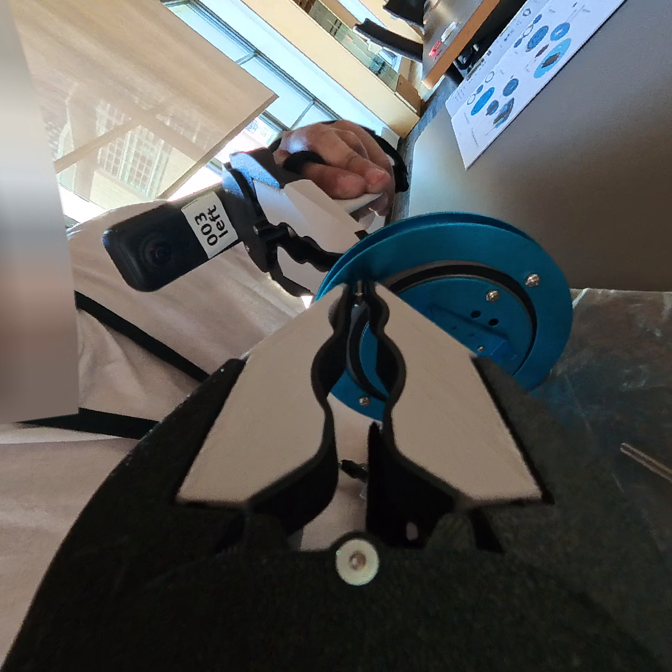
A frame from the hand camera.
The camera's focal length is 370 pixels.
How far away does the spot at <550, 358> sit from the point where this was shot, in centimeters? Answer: Around 16.7 centimeters.
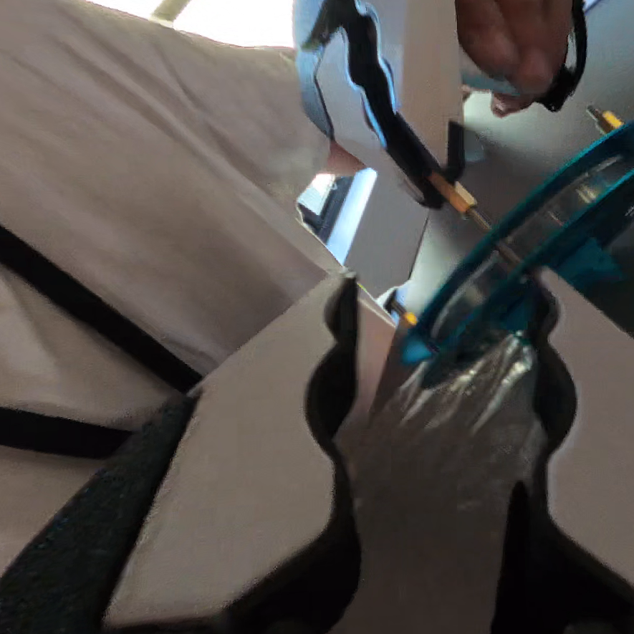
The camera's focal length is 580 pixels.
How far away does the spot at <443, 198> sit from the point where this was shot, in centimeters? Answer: Around 16.6 centimeters.
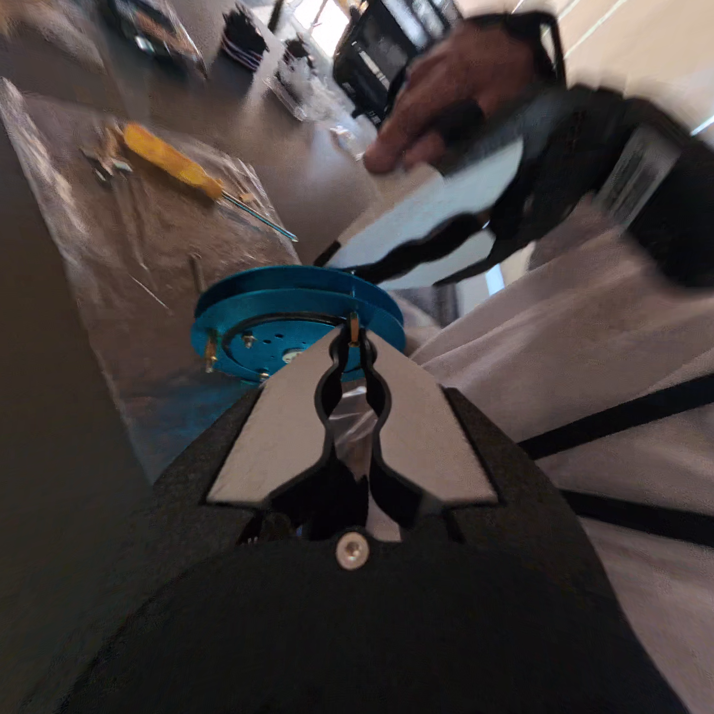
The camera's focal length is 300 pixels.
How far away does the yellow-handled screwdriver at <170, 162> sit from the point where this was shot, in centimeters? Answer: Around 23.4 centimeters.
